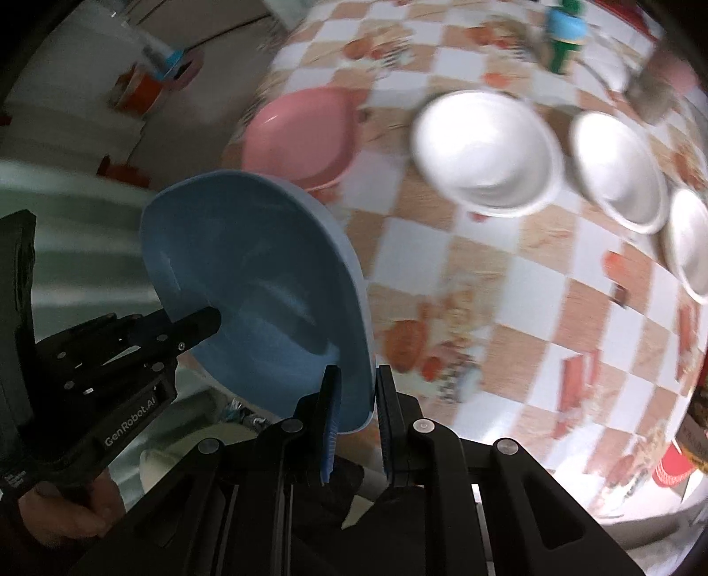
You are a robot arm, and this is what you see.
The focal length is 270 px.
pixel (355, 459) camera distance (inches)	10.2
Euclidean pixel (282, 323)–pixel (355, 459) (inches)	7.4
pixel (333, 109) camera range (inches)	9.9
